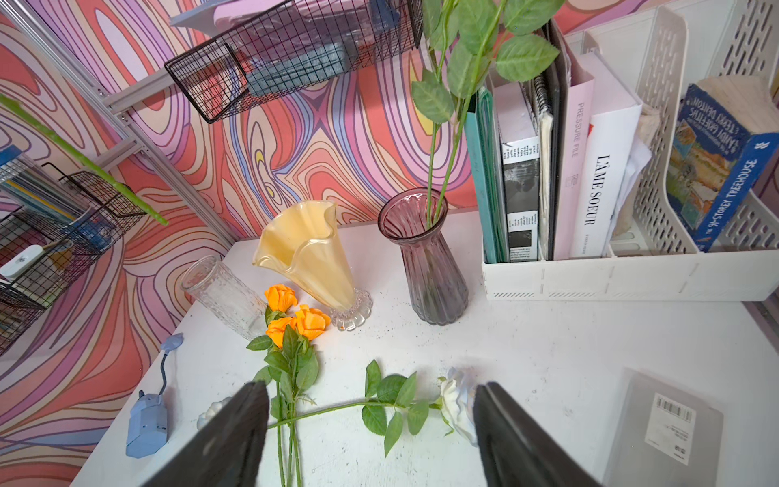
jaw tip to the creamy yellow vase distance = 311 millimetres
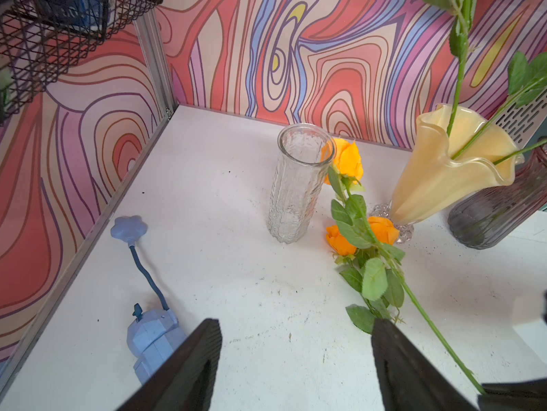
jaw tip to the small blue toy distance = 260 millimetres
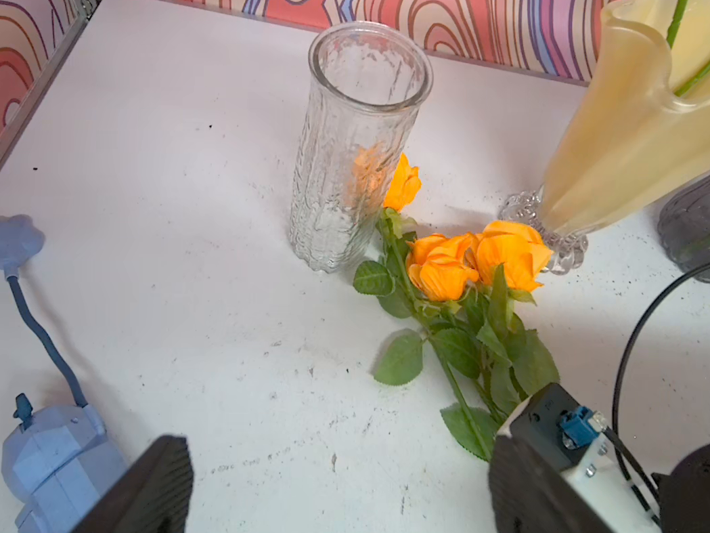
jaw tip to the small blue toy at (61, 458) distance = 249 millimetres
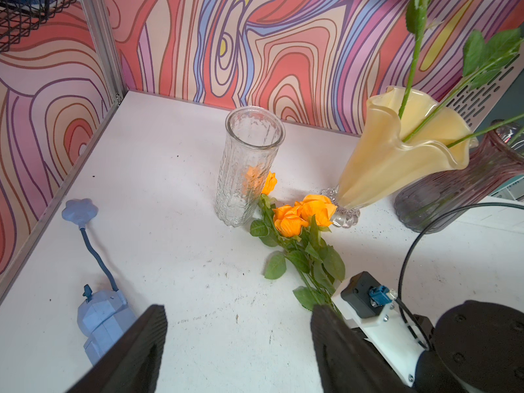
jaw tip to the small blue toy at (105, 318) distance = 249 millimetres
